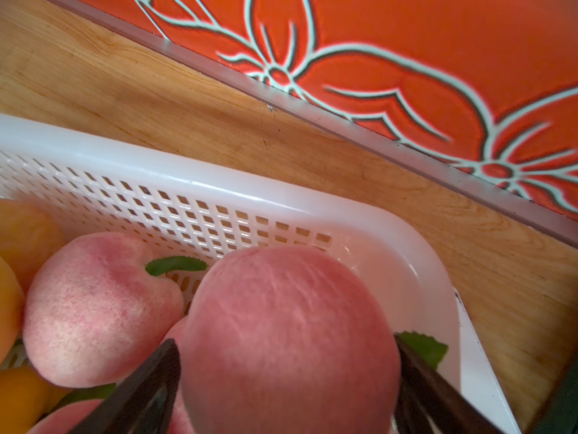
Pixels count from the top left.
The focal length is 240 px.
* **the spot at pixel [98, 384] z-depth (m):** 0.130
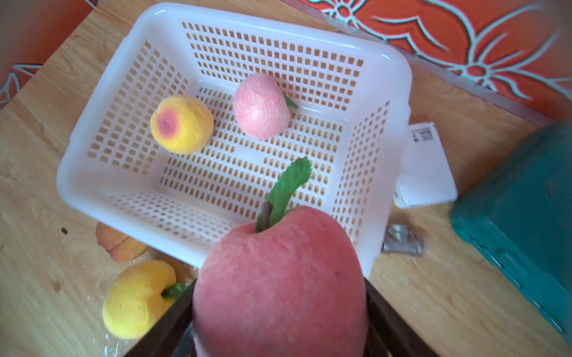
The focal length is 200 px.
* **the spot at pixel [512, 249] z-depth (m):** 0.210
